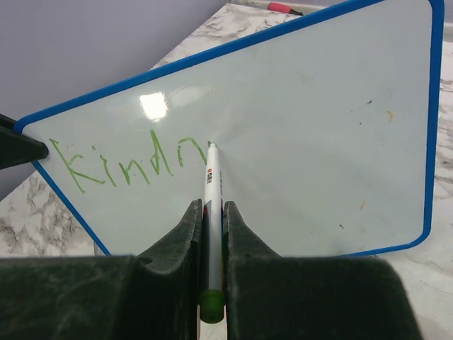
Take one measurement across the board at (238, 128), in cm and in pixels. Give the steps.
Actual span ≈ 30.3 cm
Opposite edges: (15, 128), (436, 128)
Span in pixels = 436 - 15 = 421 px
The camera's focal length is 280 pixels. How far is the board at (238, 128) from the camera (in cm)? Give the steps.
Depth = focal length · actual span / span in pixels = 280 · 30.3 / 421 = 20.2 cm
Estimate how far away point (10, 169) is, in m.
0.541
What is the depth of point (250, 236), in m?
0.097
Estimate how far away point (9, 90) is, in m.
0.484
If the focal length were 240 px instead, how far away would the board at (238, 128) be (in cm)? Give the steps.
Depth = focal length · actual span / span in pixels = 240 · 30.3 / 421 = 17.3 cm
